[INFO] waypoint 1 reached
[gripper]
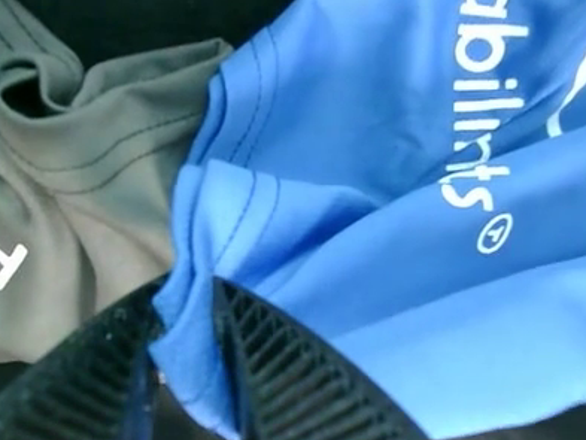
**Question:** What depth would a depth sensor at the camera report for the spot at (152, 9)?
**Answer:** 7.4 inches

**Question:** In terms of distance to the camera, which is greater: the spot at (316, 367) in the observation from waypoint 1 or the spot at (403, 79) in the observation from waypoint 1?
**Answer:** The spot at (403, 79) in the observation from waypoint 1

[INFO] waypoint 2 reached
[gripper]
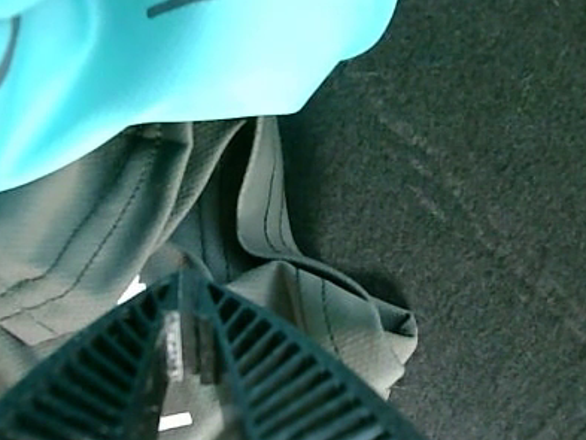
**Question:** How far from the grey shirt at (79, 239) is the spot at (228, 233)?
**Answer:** 2.0 inches

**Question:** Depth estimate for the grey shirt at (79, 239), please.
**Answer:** 6.0 inches

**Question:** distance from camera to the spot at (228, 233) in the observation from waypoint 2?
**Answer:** 7.7 inches

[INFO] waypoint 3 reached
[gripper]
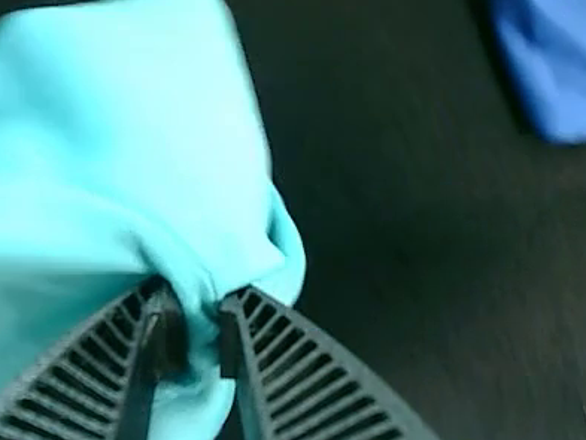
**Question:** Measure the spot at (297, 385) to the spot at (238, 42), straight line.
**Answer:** 13.5 inches

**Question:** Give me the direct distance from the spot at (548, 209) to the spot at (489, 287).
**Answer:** 2.1 inches

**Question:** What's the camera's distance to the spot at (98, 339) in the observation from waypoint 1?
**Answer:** 4.3 inches

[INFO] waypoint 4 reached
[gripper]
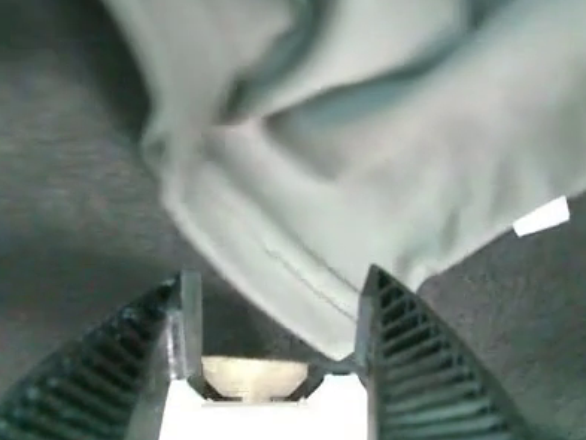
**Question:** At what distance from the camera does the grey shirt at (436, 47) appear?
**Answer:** 5.8 inches

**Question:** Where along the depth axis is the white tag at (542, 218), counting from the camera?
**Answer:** 6.8 inches

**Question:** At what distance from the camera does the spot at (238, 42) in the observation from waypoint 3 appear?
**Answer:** 16.3 inches

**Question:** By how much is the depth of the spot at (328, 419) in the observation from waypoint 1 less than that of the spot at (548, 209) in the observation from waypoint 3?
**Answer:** 10.4 inches

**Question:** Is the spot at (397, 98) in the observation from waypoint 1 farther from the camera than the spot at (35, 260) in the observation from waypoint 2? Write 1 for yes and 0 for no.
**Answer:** 1

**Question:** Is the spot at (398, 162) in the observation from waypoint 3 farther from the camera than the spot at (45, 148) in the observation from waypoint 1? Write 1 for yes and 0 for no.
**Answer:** 1

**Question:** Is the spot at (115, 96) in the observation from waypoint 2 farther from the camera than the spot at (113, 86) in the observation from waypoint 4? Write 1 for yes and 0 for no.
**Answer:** 0

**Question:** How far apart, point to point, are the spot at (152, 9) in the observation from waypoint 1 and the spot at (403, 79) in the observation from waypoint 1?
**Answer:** 2.9 inches

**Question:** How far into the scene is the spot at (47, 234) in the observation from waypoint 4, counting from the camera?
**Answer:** 7.0 inches

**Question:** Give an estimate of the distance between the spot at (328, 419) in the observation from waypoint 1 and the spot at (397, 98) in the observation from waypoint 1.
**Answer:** 4.3 inches

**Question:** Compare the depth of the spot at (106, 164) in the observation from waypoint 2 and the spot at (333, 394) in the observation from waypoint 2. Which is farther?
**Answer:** The spot at (106, 164) in the observation from waypoint 2

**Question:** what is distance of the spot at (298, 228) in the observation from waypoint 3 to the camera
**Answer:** 14.5 inches

